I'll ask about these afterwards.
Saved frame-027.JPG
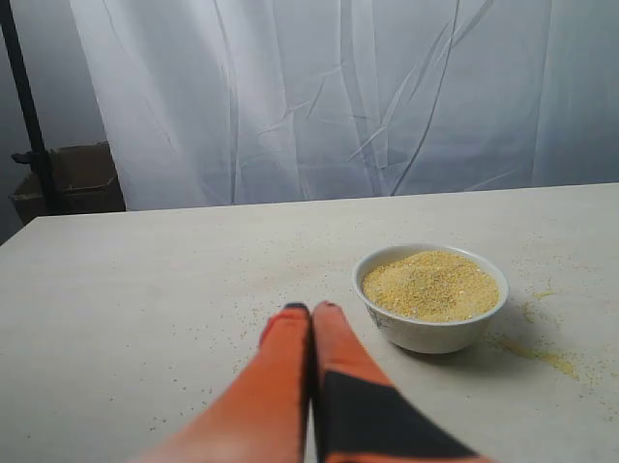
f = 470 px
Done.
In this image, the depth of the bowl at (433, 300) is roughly 396 millimetres.
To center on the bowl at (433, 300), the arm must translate right.
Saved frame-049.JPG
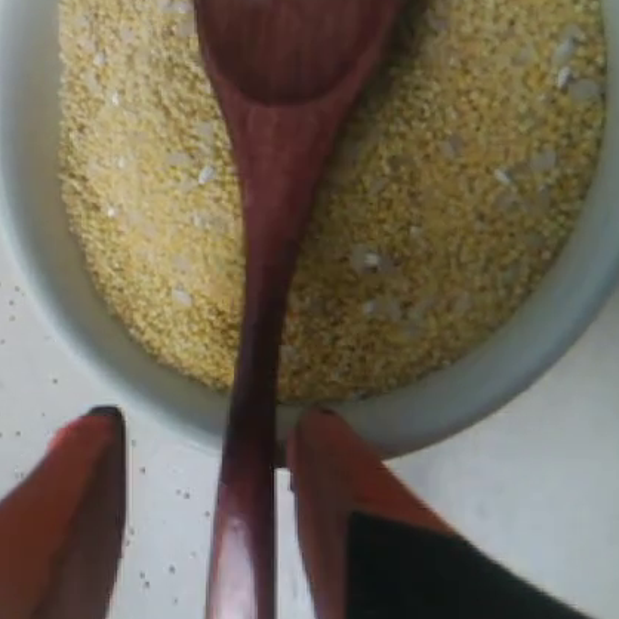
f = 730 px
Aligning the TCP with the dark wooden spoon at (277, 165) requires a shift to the right.
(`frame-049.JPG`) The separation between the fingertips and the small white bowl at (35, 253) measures 63 millimetres.
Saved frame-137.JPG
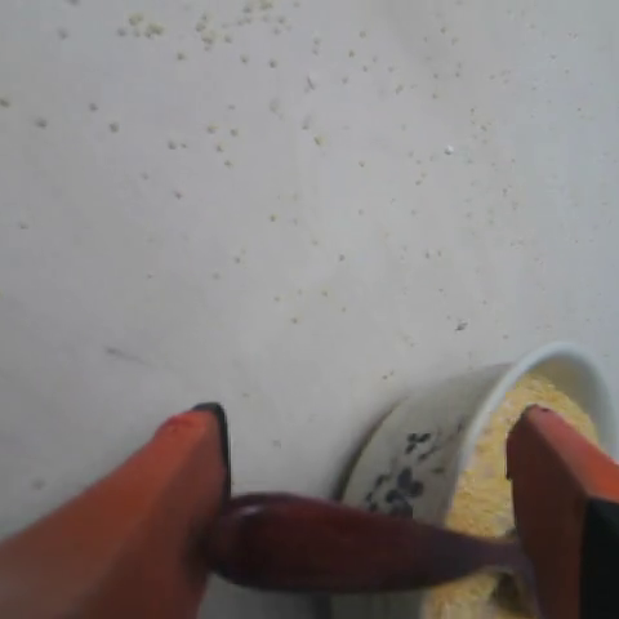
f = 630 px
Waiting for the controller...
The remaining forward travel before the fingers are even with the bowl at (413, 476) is 27 millimetres.
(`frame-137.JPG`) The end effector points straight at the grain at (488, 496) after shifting 30 millimetres right and 43 millimetres down.
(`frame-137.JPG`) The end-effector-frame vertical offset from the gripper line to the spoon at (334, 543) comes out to 4 millimetres down.
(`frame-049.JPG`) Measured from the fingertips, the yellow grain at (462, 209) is 57 millimetres away.
